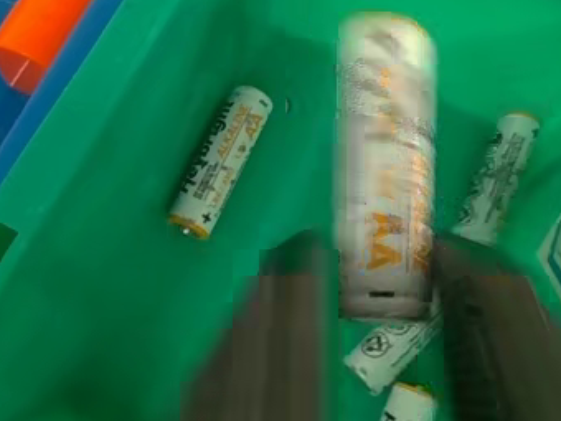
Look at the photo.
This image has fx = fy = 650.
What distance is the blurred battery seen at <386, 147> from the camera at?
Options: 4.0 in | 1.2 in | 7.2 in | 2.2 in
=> 4.0 in
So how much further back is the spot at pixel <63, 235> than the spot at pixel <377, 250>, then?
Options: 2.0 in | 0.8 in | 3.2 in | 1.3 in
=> 1.3 in
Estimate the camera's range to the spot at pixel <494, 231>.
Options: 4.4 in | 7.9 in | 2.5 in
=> 7.9 in
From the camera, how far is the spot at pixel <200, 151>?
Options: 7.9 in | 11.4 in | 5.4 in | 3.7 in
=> 7.9 in
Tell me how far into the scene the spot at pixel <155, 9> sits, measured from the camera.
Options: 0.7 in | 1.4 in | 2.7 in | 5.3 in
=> 5.3 in
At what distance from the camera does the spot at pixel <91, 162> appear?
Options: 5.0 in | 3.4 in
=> 5.0 in
